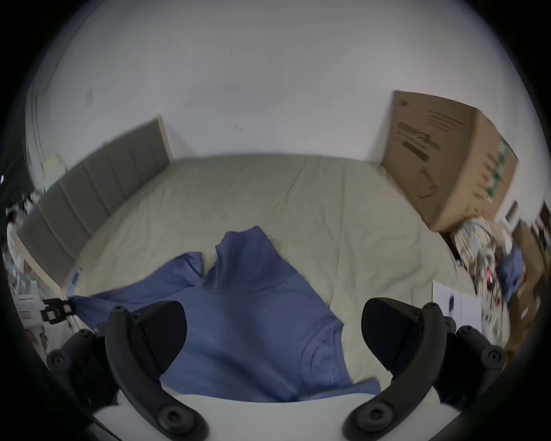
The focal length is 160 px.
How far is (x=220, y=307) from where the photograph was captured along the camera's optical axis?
0.302m

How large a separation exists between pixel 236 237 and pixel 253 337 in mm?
263

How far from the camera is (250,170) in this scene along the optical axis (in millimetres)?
781

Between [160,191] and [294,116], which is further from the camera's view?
[294,116]

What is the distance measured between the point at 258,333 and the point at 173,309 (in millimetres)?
259

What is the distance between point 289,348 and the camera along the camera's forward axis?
0.240 metres

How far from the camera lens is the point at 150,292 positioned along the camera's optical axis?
1.029 feet

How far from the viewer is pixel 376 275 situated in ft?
1.129

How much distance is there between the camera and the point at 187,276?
1.146 feet

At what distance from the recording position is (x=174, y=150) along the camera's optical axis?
3.367 ft

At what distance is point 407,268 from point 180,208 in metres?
0.793

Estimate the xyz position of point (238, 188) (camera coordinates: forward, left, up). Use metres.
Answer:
(0.653, 0.155, 0.135)

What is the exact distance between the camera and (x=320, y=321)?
27.6cm

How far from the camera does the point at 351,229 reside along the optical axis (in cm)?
46.2

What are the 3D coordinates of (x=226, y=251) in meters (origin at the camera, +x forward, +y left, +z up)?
(0.401, 0.125, -0.077)

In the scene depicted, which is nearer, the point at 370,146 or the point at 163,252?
the point at 163,252

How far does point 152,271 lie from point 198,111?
976mm

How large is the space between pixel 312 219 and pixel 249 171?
428mm

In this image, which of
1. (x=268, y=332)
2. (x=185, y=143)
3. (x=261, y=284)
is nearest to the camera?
(x=268, y=332)

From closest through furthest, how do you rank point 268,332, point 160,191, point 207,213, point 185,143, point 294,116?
point 268,332 < point 207,213 < point 160,191 < point 294,116 < point 185,143

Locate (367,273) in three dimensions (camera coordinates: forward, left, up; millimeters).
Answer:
(351, -229, -131)

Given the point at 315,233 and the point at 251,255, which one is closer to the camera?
the point at 251,255

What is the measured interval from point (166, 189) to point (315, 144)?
34.26 inches
